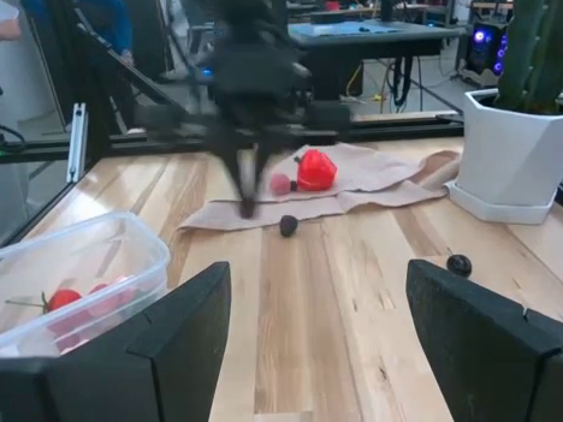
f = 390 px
[INFO] the small dark berry at 288,225 distance (gripper tips): 15 in.
